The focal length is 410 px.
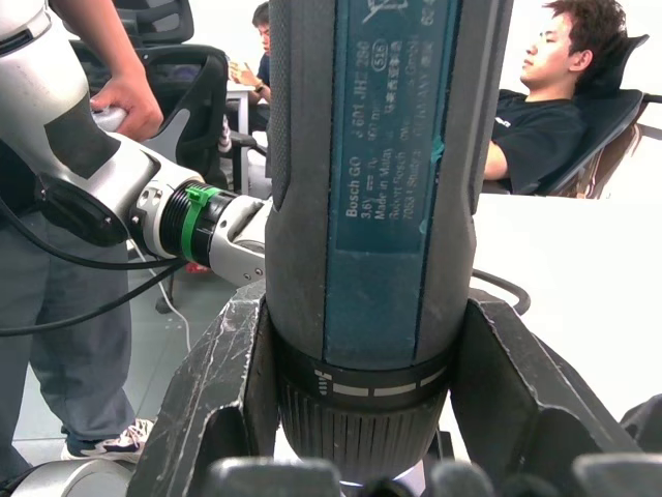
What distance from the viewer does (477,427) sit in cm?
7.2

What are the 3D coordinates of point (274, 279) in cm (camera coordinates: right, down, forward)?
(-1.0, 0.6, 7.0)

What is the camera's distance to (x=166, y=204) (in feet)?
0.887

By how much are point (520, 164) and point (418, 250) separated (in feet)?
3.395

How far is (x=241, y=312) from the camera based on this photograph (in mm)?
72

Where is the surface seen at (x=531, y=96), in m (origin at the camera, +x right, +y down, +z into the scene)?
(0.546, -0.399, 1.112)

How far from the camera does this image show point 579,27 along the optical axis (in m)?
1.000

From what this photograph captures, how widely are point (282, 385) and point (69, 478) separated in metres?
0.301

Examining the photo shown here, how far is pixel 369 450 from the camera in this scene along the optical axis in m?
0.080

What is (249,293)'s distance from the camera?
0.258 ft

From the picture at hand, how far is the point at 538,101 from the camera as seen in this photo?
106.9 centimetres

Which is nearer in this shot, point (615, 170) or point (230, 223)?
point (230, 223)

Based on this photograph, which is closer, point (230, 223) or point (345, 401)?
point (345, 401)

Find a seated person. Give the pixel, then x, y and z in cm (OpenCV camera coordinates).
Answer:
[548, 104], at (56.0, -35.7, 104.7)

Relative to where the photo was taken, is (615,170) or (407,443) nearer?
(407,443)

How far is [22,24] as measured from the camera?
0.218 m

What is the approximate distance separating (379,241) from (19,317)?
0.672 meters

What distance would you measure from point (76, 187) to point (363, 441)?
0.861ft
